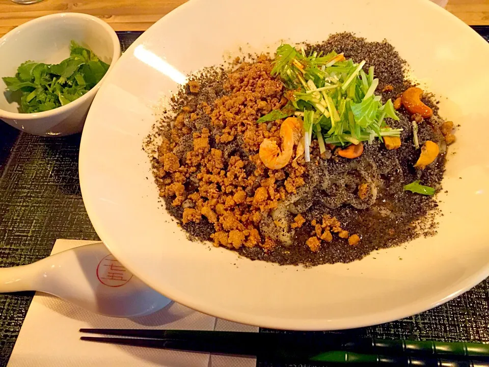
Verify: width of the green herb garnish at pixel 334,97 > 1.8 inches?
Yep.
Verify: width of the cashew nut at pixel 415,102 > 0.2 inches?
Yep.
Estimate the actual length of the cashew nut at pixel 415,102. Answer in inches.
1.0 inches.
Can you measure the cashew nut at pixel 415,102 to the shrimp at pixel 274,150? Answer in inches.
4.5 inches.
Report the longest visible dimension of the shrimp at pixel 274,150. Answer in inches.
1.4 inches.
